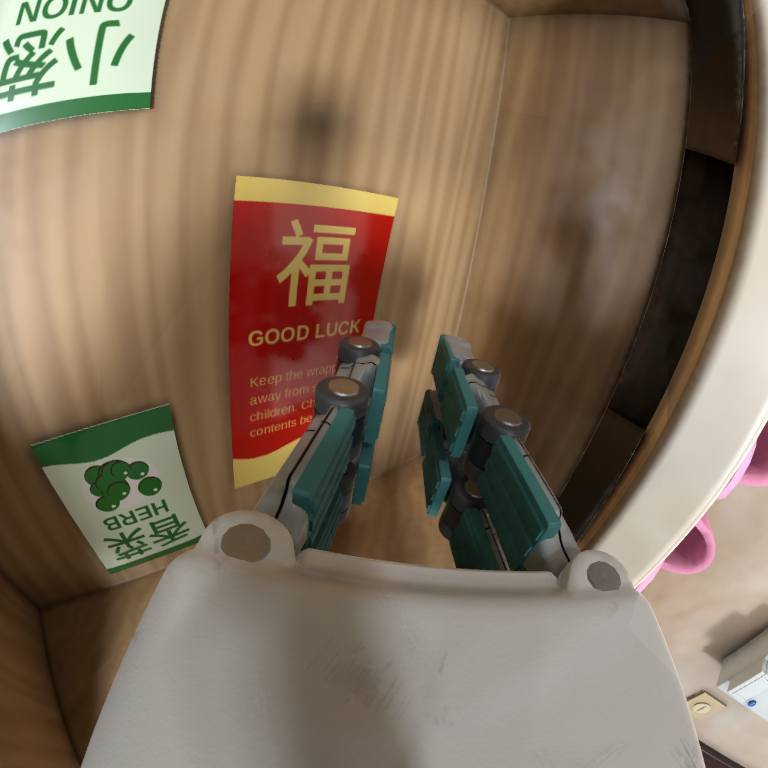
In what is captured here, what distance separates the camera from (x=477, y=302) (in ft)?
0.785

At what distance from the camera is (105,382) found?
0.117 metres

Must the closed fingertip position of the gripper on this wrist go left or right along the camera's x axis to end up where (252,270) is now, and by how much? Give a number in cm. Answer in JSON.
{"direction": "left", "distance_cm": 6.4}

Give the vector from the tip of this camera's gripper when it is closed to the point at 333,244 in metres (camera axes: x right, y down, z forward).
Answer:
(-0.033, -0.070, 0.009)

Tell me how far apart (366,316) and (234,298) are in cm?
7.5

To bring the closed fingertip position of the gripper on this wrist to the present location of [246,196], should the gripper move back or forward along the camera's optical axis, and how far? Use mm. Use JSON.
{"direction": "back", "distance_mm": 27}

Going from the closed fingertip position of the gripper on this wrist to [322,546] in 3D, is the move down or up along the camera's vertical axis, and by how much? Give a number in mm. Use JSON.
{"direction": "down", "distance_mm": 36}

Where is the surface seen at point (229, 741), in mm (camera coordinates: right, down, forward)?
(-16, 37, 22)

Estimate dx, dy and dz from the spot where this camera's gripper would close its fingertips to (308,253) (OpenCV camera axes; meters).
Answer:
(-0.043, -0.064, 0.003)

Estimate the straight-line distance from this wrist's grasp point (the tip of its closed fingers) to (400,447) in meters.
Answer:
0.144

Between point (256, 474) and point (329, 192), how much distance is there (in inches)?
6.04

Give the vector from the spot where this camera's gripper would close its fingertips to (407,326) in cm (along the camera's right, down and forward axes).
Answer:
(0.5, -4.1, 7.4)

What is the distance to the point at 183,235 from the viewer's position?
115 millimetres

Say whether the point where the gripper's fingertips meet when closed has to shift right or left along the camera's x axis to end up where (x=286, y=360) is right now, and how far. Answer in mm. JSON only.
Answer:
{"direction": "left", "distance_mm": 57}

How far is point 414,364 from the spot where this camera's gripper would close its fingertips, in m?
0.100

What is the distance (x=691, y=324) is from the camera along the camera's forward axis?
0.330 metres

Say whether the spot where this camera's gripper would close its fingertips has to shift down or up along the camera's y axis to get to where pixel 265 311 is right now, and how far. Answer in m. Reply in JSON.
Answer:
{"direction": "up", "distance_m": 0.037}

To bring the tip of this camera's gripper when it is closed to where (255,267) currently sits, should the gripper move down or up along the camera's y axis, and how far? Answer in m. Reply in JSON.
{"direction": "up", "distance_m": 0.054}

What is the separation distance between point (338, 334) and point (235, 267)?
6.7cm

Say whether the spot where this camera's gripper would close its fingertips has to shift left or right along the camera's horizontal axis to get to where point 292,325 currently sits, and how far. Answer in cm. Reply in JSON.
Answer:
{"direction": "left", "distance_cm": 5.3}
